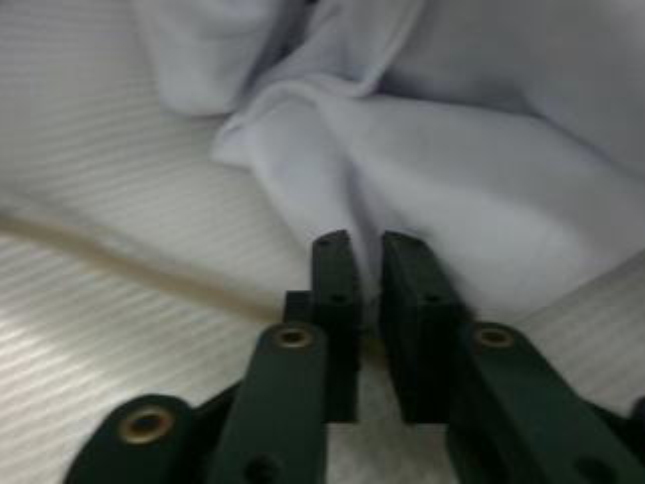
Prompt: From where this photo was taken, how far away is the white cloth at (464, 172)? Use a full sentence.
Response: From the viewpoint of this photo, the white cloth at (464, 172) is 97 mm away.

Prompt: Where along the depth axis is the spot at (450, 388), counting from the camera? Use a full sentence.
Response: The photo places the spot at (450, 388) at a depth of 74 mm.

Prompt: What is the distance between the camera and the spot at (422, 83)? Use a full sentence.
Response: In this image, the depth of the spot at (422, 83) is roughly 102 mm.

Prompt: Estimate depth: the spot at (256, 170). Use a full sentence.
Response: The spot at (256, 170) lies at roughly 119 mm from the camera.

Prompt: Which would the camera see as farther away: the spot at (444, 79) or the spot at (230, 456)? Use a full sentence.
Response: Of the pair the spot at (444, 79) and the spot at (230, 456), the one farther out is the spot at (444, 79).

Prompt: What's the z-distance of the spot at (146, 95) from the camera? Use a full sentence.
Response: Judging by eye, the spot at (146, 95) is 164 mm from the camera.

Prompt: Length of the straight line joining the spot at (450, 388) and the white cloth at (464, 172)? Use a full sentence.
Response: From the spot at (450, 388) to the white cloth at (464, 172) it is 48 mm.

